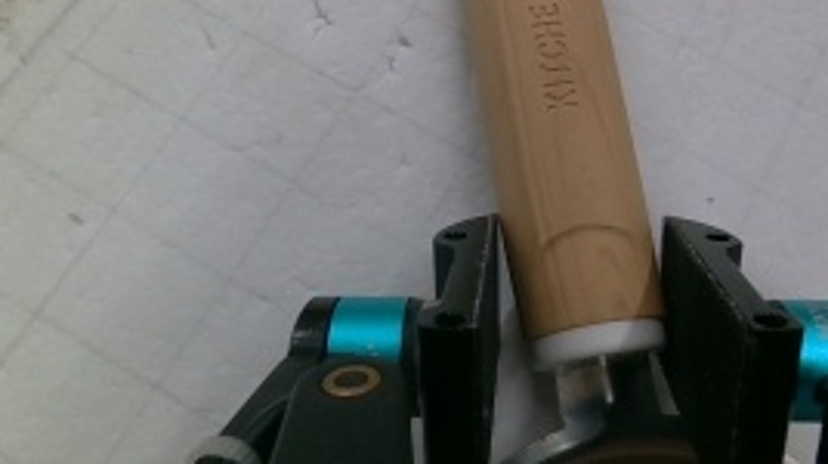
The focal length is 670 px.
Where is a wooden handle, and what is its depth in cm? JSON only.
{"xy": [573, 211], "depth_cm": 8.4}
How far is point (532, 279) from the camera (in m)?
0.09
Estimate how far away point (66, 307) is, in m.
0.11
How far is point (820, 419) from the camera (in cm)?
7.3
